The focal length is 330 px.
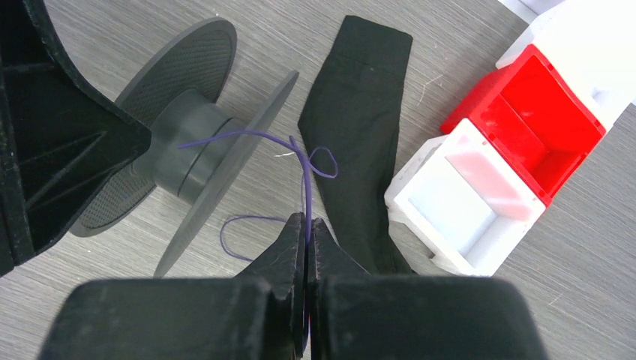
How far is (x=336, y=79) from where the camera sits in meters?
0.38

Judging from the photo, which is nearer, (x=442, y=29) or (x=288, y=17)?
(x=288, y=17)

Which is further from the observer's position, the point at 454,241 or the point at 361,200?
the point at 454,241

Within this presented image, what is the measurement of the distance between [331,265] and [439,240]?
282 mm

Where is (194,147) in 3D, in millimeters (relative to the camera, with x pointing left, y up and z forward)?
(84, 26, 228)

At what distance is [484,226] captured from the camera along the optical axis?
1.423ft

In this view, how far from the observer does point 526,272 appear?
1.475ft

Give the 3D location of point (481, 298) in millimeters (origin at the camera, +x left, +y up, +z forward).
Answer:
(-17, -12, 33)

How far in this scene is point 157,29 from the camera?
353mm

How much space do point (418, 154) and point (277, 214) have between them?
18.7 cm

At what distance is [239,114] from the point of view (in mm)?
372

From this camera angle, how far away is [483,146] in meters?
0.35

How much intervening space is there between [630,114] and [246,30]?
22.50 inches

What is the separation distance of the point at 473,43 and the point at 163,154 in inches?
16.30

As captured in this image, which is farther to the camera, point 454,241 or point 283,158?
point 454,241

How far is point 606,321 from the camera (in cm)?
47.8

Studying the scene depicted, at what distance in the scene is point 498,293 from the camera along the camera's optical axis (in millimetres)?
34
